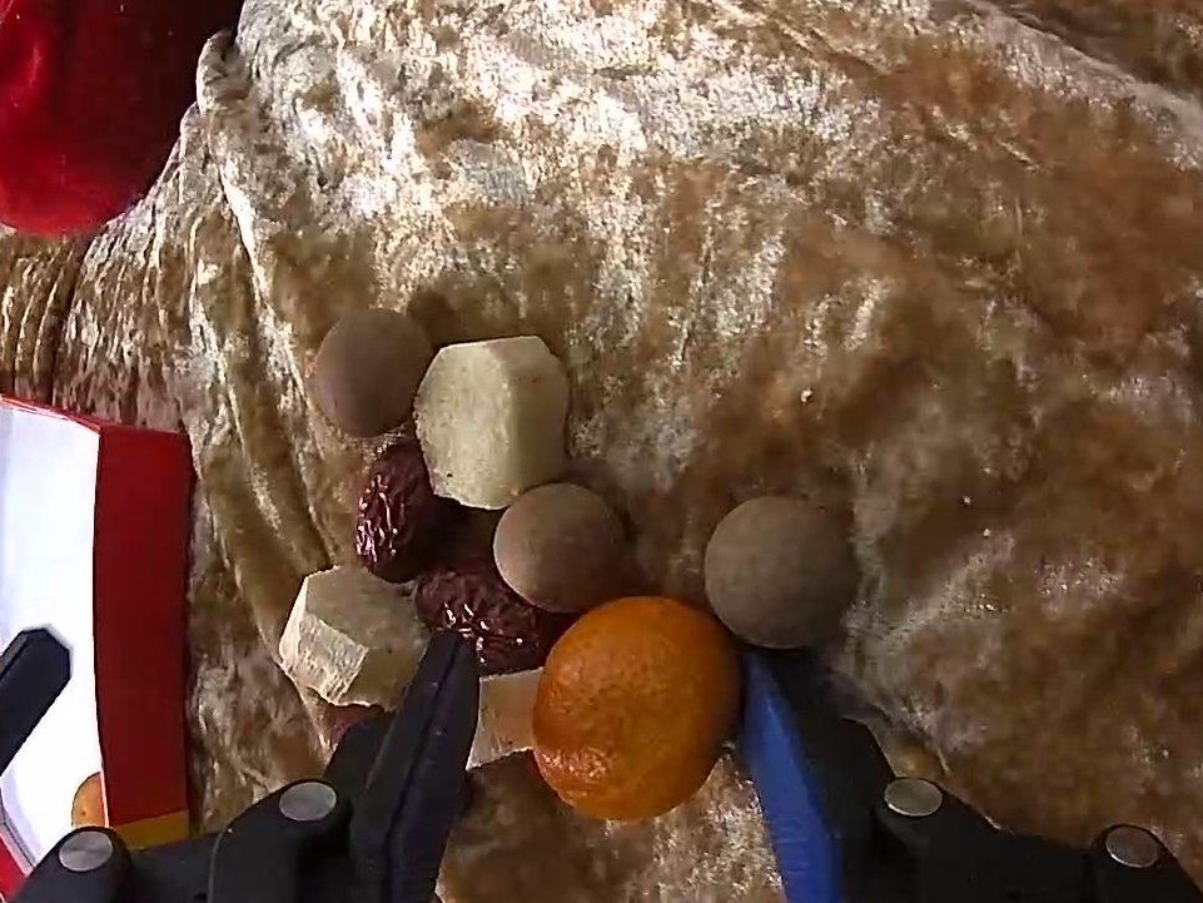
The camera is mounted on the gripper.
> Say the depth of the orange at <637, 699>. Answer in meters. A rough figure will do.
Around 0.11 m.
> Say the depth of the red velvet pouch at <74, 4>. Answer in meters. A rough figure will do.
Around 0.16 m.
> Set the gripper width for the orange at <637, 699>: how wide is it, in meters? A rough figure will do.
Around 0.03 m.
